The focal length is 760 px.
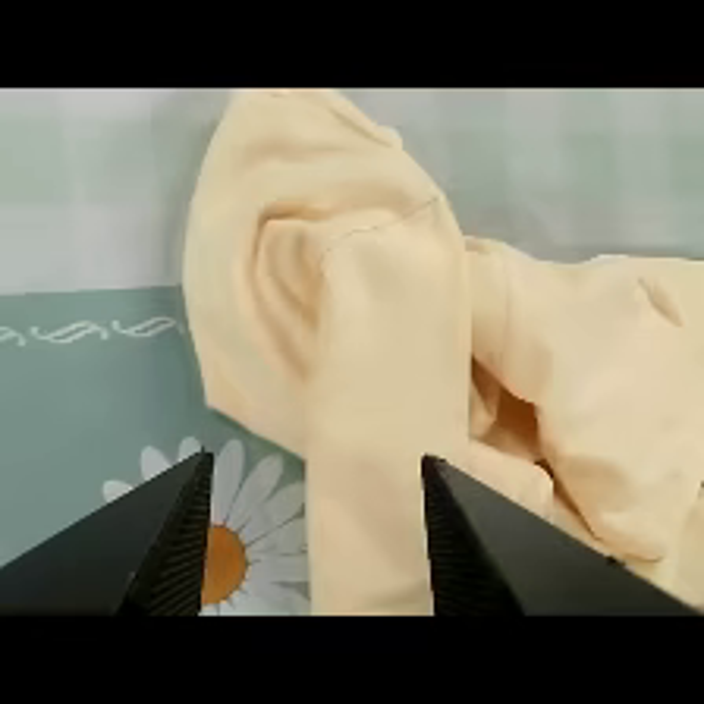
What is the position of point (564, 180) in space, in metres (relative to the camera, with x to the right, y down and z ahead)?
(0.134, -0.105, 0.429)

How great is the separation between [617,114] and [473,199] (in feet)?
0.382

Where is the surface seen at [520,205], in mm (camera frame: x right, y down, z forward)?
(106, -88, 418)

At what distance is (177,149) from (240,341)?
0.098 metres

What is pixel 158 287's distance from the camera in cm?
34.6

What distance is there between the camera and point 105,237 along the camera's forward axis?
13.34 inches

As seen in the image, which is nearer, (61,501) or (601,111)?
(61,501)

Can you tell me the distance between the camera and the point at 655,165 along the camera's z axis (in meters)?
0.454

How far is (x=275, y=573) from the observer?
1.172ft

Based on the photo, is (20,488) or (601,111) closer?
(20,488)

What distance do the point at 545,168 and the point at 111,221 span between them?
0.240 metres

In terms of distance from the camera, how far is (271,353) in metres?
0.329

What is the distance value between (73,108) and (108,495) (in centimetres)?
17.3

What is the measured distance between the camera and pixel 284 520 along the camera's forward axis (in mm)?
361

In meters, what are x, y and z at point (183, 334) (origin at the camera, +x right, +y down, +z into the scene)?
(-0.067, -0.014, 0.349)

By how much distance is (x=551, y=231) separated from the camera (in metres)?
0.425

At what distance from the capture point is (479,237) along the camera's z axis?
0.407 m

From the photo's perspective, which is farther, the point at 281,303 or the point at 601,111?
the point at 601,111

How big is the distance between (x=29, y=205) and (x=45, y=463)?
0.112 m

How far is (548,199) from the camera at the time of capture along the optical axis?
0.425 meters

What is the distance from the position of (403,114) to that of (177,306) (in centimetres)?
15.8
